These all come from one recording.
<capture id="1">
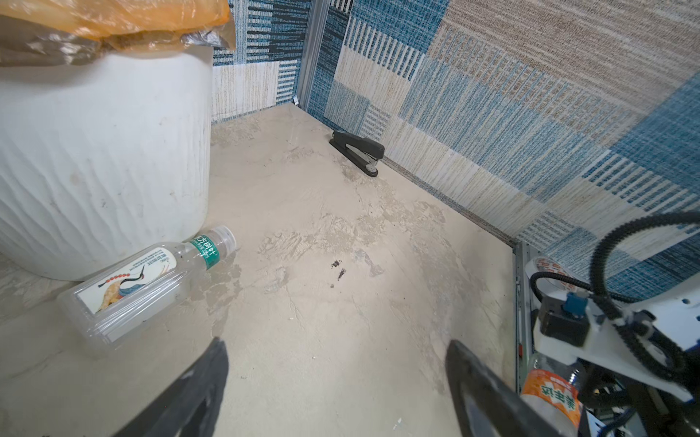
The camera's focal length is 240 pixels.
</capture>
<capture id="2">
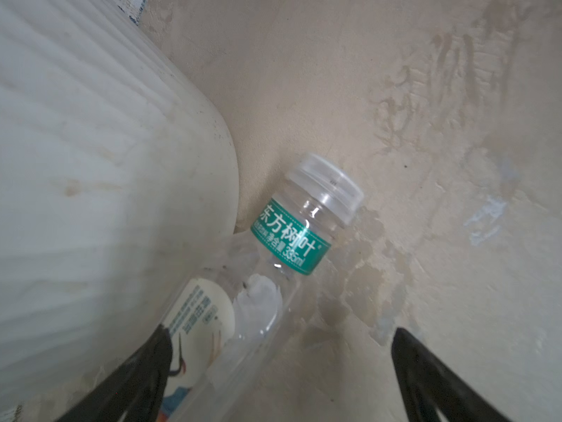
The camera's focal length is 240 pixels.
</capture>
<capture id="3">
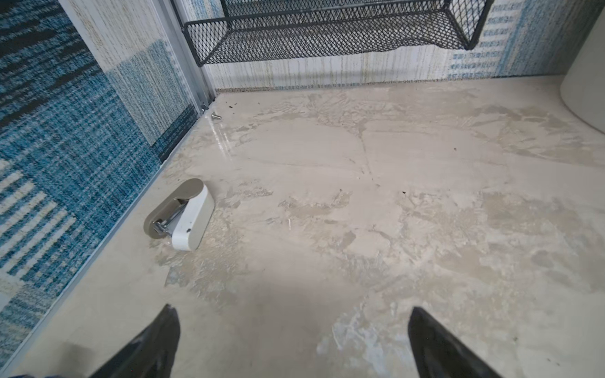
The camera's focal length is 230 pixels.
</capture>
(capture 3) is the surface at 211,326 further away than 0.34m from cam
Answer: No.
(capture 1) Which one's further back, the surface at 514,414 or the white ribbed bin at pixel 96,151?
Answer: white ribbed bin at pixel 96,151
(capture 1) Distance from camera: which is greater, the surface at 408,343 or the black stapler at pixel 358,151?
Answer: black stapler at pixel 358,151
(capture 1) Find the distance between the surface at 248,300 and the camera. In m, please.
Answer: 0.32
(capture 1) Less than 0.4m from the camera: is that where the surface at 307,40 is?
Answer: No.
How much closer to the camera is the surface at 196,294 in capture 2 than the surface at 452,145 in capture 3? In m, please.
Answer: 0.16
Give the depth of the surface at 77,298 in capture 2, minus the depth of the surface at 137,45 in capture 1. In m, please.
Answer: -0.09
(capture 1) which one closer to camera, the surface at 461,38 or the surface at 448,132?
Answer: surface at 461,38
